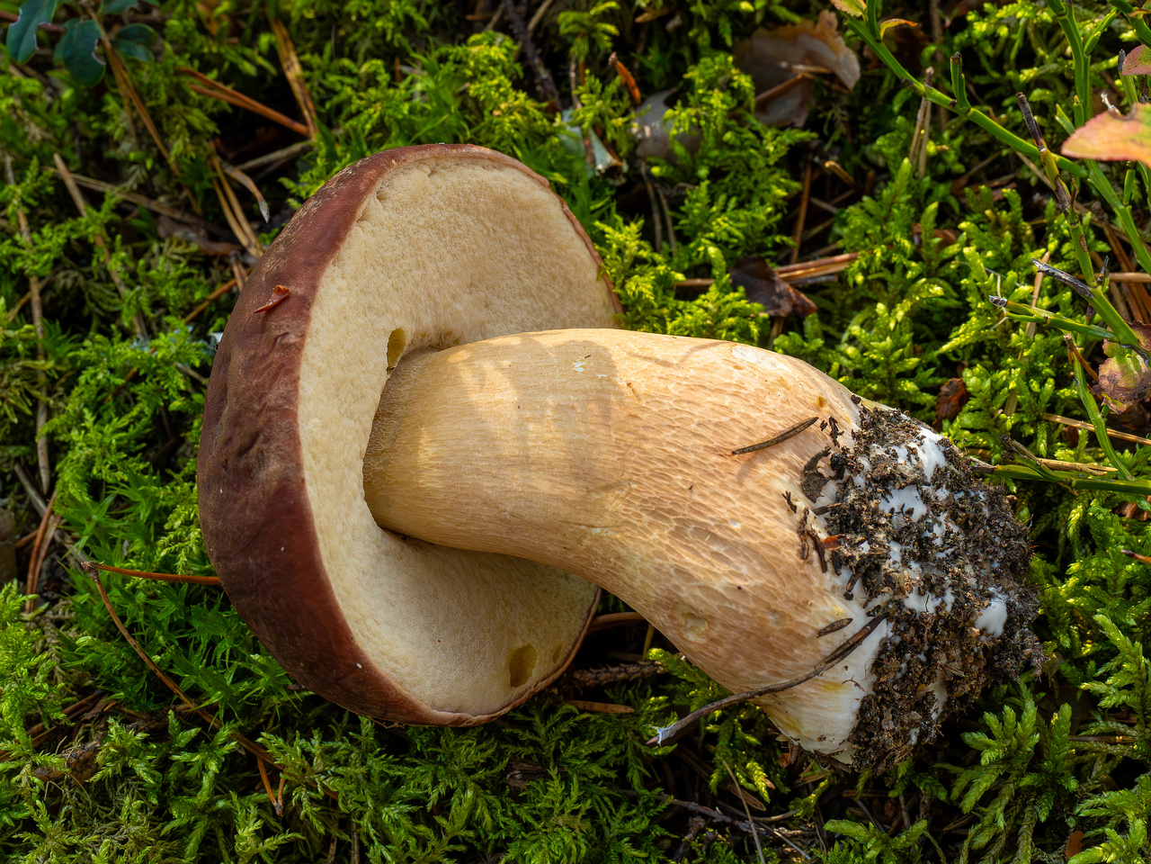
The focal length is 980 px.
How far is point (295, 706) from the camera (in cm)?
20.4
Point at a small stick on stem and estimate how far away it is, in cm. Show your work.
Pixel: (769, 688)
Opposite edges: (649, 743), (887, 619)
Span in pixels = sqrt((887 - 649)^2 + (743 - 619)^2) = 268 px
Actual span ≈ 4.4 cm
Depth = focal length * actual span / span in pixels = 980 * 4.4 / 268 = 16.1 cm
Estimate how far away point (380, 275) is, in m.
0.173
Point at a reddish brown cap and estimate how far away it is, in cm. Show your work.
Pixel: (323, 411)
Opposite edges: (364, 711), (410, 148)
Span in pixels = sqrt((410 - 364)^2 + (711 - 148)^2) = 565 px
Actual span ≈ 9.7 cm
Depth = focal length * actual span / span in pixels = 980 * 9.7 / 565 = 16.8 cm
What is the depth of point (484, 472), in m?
0.175
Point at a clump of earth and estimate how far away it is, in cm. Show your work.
Pixel: (921, 574)
Opposite edges: (887, 411), (938, 729)
Span in pixels = sqrt((938 - 887)^2 + (729 - 411)^2) = 322 px
Actual span ≈ 5.5 cm
Depth = focal length * actual span / span in pixels = 980 * 5.5 / 322 = 16.7 cm
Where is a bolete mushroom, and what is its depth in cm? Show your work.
Pixel: (572, 480)
Opposite edges: (221, 358), (1039, 652)
Span in pixels = sqrt((1039 - 221)^2 + (652 - 358)^2) = 869 px
Actual span ≈ 15.0 cm
Depth = focal length * actual span / span in pixels = 980 * 15.0 / 869 = 16.9 cm
